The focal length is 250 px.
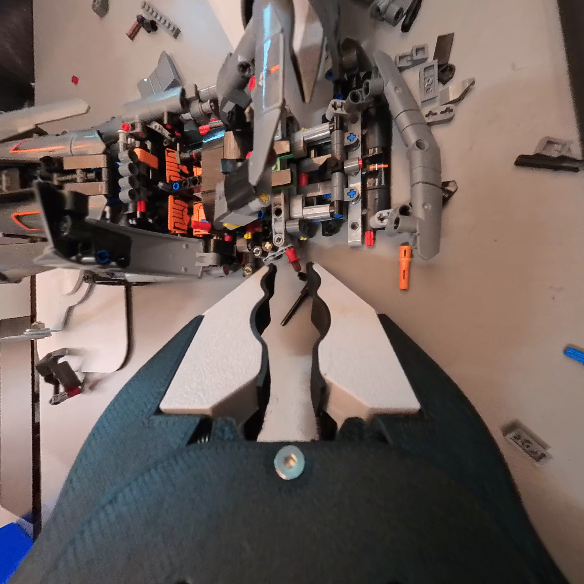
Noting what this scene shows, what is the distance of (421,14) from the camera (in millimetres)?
140

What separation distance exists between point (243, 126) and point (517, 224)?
0.15 m

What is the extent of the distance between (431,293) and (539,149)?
8.2 cm

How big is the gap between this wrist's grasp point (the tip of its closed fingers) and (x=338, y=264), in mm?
30

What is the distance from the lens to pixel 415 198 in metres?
0.12

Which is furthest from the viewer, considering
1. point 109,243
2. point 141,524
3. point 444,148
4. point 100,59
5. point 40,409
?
point 40,409

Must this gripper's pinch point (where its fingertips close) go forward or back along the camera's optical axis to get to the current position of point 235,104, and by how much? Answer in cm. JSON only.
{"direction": "back", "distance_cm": 3.2}

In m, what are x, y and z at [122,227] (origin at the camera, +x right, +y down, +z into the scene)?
(-0.077, -0.029, 0.111)

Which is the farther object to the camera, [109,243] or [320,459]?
[109,243]

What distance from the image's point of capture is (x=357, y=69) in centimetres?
14.4

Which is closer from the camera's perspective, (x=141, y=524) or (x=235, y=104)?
(x=141, y=524)

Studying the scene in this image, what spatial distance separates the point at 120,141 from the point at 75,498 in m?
0.18

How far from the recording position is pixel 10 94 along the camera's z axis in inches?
12.69

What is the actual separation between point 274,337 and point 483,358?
0.396 feet

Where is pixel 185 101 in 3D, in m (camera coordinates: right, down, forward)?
(-0.067, -0.121, 0.155)

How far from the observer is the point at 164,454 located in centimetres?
5.4

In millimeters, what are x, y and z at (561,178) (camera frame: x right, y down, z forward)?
(126, -53, 115)

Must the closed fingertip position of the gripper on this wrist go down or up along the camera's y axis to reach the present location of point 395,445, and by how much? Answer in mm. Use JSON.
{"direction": "down", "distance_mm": 50}

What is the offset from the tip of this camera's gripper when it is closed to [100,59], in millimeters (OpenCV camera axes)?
(-209, -238, 115)

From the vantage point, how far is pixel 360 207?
0.469 feet

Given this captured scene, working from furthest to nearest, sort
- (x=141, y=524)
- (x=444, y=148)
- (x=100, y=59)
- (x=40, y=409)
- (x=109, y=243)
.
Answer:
(x=40, y=409), (x=100, y=59), (x=444, y=148), (x=109, y=243), (x=141, y=524)

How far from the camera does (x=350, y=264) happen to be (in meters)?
0.15

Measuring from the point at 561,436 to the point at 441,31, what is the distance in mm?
216

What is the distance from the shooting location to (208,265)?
0.470ft

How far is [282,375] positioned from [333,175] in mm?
133

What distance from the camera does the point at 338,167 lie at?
137 millimetres

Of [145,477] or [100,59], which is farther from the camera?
[100,59]
